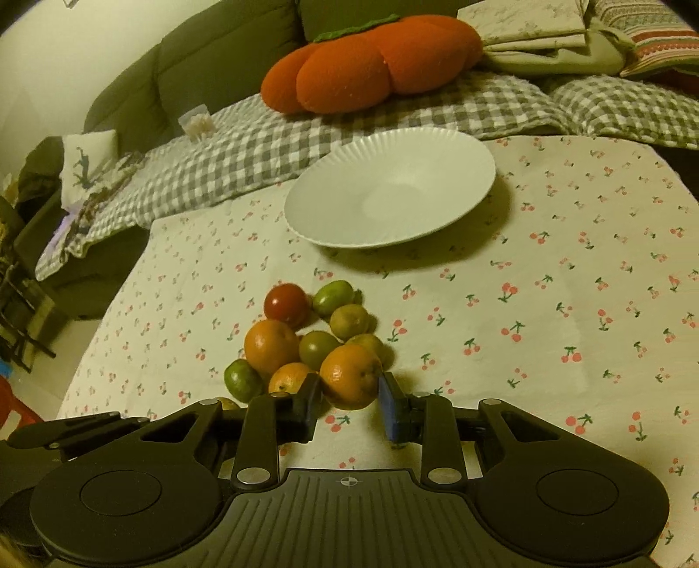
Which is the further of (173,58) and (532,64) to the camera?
(173,58)

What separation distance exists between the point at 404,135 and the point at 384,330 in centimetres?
24.9

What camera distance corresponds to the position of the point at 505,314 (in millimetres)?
207

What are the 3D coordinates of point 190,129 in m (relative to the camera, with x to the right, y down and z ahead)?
(-0.353, -0.380, 0.582)

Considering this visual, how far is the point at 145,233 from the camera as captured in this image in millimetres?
565

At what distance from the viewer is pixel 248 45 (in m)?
0.709

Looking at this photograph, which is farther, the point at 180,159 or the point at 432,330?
the point at 180,159

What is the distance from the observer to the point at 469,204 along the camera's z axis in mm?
238

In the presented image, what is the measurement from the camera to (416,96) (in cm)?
38.4

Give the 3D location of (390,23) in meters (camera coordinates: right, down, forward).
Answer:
(0.059, -0.406, 0.344)

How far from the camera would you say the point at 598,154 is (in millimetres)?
263

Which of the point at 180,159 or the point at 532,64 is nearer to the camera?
the point at 532,64

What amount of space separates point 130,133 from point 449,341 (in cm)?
132.6

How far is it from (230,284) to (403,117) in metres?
0.301

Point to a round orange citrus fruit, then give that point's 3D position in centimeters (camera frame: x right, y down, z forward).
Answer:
(350, 380), at (0.0, 3.3, 13.5)

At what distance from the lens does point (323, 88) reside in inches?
13.74

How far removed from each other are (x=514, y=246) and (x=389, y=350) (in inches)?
5.30

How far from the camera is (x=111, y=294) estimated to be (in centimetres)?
82.3
